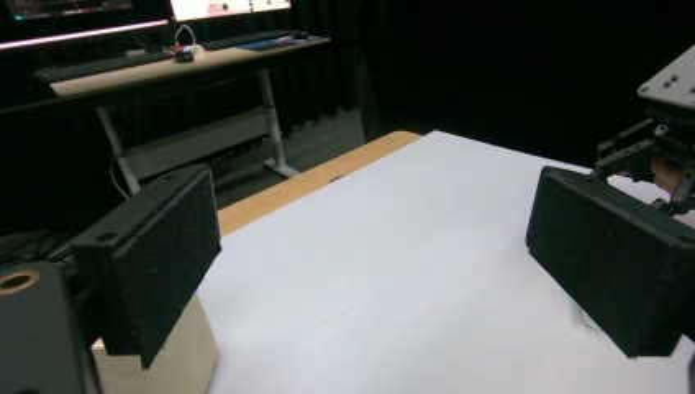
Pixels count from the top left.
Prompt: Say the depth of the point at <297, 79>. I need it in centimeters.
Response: 243.2 centimeters

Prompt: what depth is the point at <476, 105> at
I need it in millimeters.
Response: 1214 millimeters

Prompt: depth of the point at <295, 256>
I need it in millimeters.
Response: 431 millimeters

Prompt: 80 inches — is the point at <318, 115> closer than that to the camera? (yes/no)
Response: no

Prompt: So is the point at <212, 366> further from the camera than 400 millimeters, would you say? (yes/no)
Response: no

